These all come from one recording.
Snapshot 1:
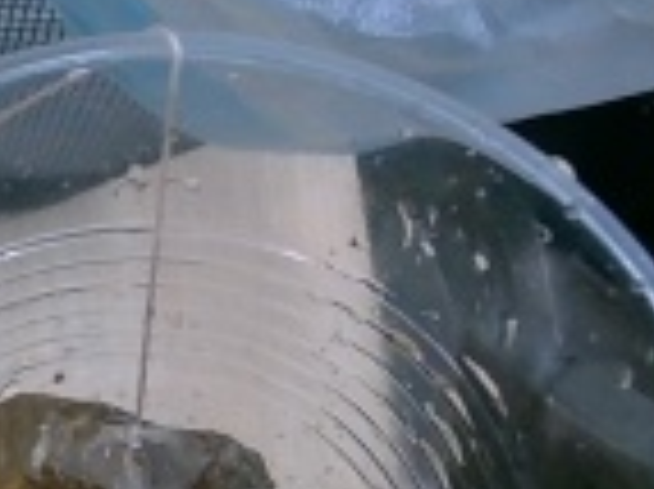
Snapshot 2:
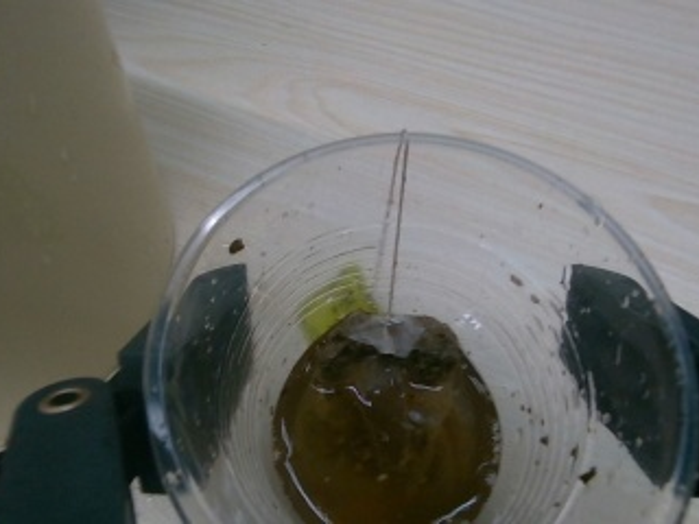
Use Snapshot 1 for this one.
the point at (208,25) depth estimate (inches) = 8
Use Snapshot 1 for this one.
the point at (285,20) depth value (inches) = 8
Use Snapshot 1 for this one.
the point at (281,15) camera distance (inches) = 8
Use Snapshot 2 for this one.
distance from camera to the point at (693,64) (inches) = 10
